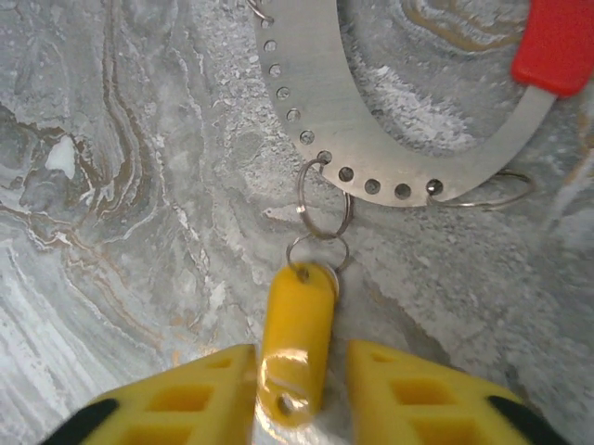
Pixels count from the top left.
the yellow-orange key width (cm) = 1.8
the yellow-orange key length (cm) = 4.5
